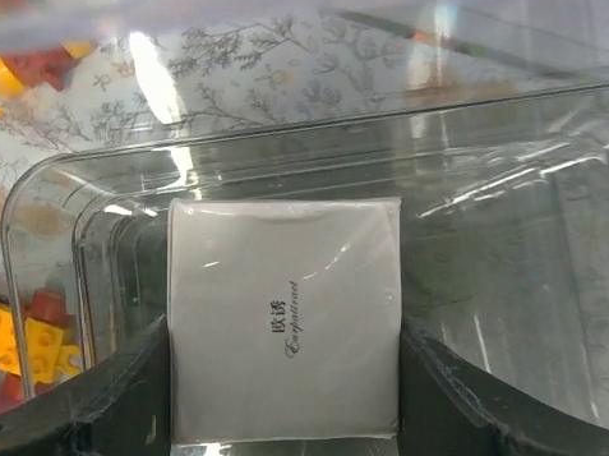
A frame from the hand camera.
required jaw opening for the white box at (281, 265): 54 mm.
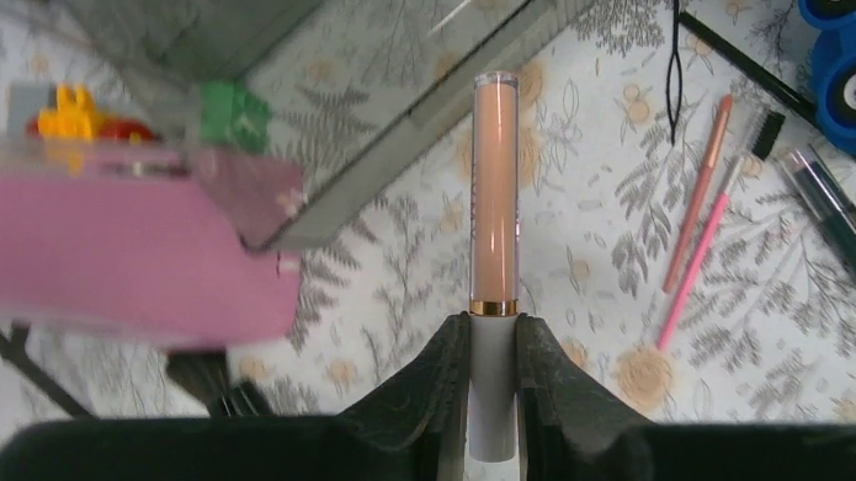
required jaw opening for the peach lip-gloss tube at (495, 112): 12 mm.
